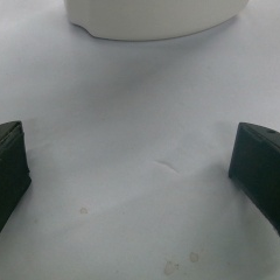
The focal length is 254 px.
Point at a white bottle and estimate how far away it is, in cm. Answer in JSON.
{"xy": [154, 18], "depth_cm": 12.6}
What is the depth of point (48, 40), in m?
0.13
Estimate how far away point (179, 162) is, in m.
0.11
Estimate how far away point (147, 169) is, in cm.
10.4
